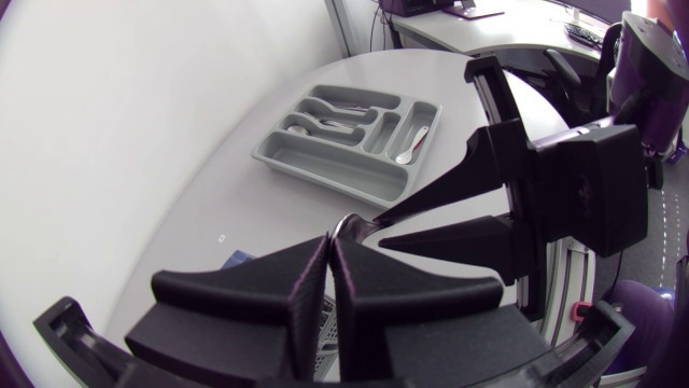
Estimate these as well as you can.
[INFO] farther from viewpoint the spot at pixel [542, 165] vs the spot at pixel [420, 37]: spot at pixel [420, 37]
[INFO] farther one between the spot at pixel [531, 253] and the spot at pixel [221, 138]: spot at pixel [221, 138]
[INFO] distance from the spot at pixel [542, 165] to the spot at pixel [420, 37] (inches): 45
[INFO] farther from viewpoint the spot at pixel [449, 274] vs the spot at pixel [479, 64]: spot at pixel [449, 274]
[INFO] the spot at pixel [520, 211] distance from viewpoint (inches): 4
